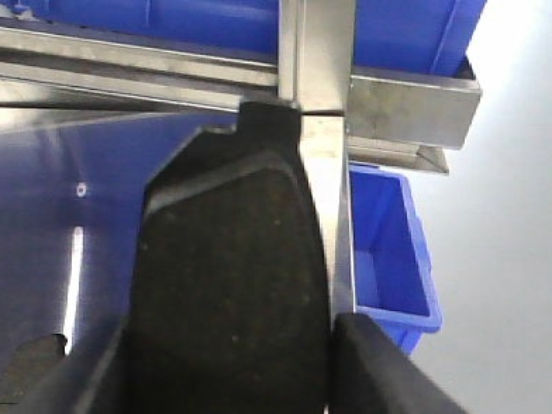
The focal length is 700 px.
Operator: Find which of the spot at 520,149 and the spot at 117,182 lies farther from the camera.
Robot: The spot at 520,149.
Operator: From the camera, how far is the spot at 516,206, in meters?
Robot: Around 1.87 m.
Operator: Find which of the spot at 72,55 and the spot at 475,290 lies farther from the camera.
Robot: The spot at 475,290.
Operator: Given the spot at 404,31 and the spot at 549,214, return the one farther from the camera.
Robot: The spot at 549,214.
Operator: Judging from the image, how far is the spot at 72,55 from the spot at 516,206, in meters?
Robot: Around 1.48 m.
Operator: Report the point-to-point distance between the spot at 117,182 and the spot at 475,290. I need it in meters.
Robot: Around 1.26 m.
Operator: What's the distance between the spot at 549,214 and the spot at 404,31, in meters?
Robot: Around 1.31 m.
